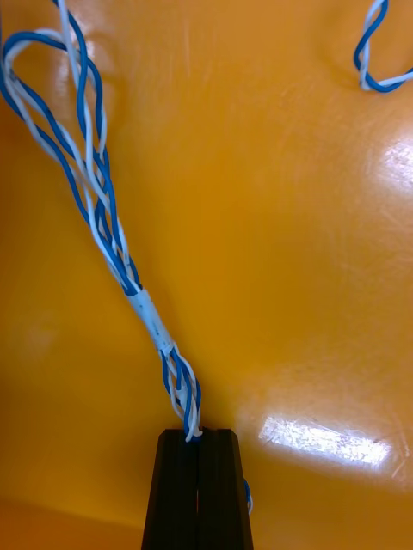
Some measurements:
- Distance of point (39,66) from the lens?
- about 2.8 inches
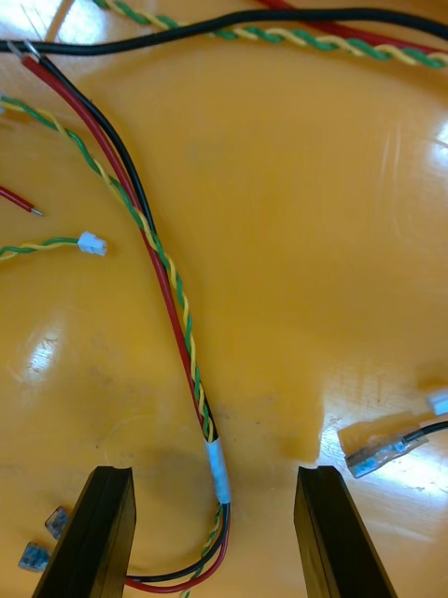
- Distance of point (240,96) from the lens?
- about 3.0 inches
